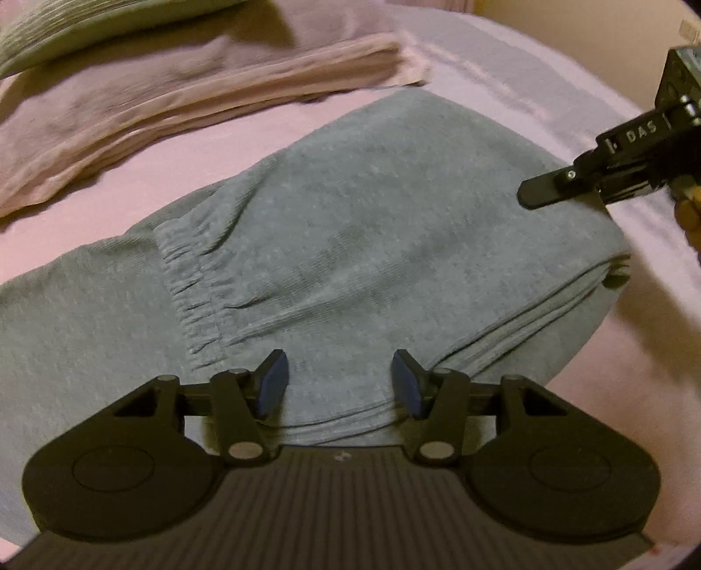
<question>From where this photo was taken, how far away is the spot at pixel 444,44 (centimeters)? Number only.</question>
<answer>57.4</answer>
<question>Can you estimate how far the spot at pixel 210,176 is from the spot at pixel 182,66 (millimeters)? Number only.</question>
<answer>151</answer>
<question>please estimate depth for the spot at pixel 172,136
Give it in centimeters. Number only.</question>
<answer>32.7</answer>
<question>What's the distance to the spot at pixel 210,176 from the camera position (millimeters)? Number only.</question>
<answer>283</answer>
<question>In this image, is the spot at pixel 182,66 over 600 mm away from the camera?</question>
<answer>Nope.</answer>
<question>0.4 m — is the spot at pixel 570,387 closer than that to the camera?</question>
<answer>Yep.</answer>
